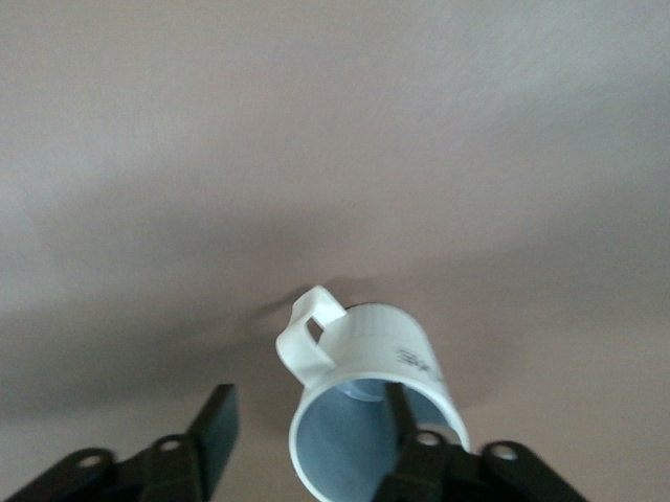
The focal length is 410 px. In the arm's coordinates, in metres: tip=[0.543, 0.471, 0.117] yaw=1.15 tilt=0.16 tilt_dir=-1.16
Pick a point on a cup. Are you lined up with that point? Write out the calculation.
Cup: at (373, 345)
Going straight down, the gripper lands at: (319, 367)
Error right in the image: about 0.025 m
Error up in the image: about 0.006 m
Image right, in the arm's axes = (cos(yaw), sin(yaw)) = (cos(1.15), sin(1.15)) = (0.408, 0.913)
Image up, in the arm's axes = (-sin(yaw), cos(yaw)) = (-0.913, 0.408)
Move = error right * image right + error up * image up = 0.025 * (0.408, 0.913) + 0.006 * (-0.913, 0.408) = (0.005, 0.025) m
Target = tip + move = (0.543, 0.471) + (0.005, 0.025) = (0.548, 0.496) m
Distance to move = sqrt(0.005^2 + 0.025^2) = 0.025 m
Lined up (within 0.02 m)? 0.025 >= 0.02, so no
